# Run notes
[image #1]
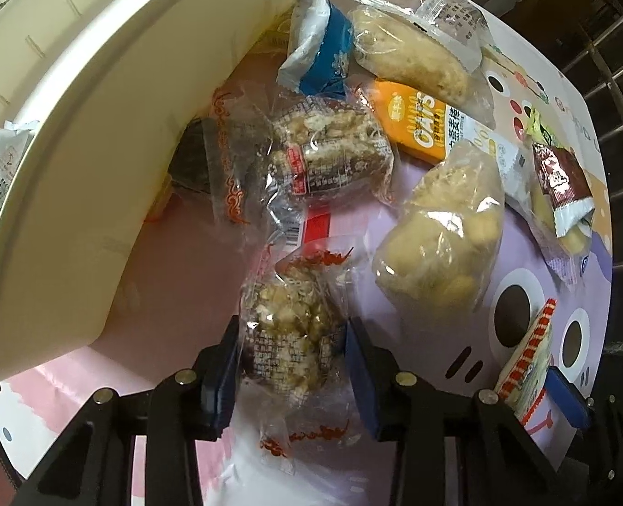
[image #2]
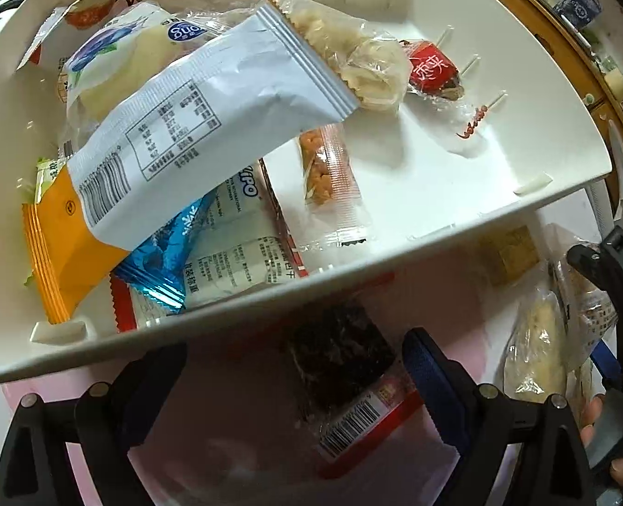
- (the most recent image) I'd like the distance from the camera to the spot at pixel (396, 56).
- Around 0.102 m.
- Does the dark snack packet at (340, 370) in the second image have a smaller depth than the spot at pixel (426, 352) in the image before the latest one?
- Yep.
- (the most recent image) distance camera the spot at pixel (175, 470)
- Around 0.083 m.
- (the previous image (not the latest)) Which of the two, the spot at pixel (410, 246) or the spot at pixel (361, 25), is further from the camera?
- The spot at pixel (361, 25).
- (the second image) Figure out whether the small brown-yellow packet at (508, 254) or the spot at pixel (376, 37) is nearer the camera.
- The spot at pixel (376, 37).
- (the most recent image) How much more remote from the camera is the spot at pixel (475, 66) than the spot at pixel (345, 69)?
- Around 0.049 m.
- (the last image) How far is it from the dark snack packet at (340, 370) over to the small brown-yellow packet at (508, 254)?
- Around 0.104 m.
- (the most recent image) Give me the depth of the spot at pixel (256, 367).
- Around 0.099 m.
